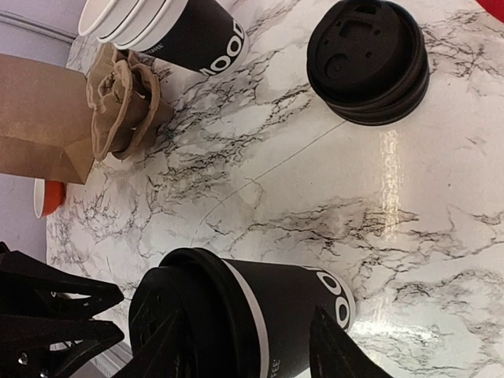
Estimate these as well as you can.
How far to the left or right of where the gripper is pointing is the cup at (268, 315)?

right by 0.8 cm

I want to know how far the cup at (268, 315) is from the camera.

about 10.2 cm

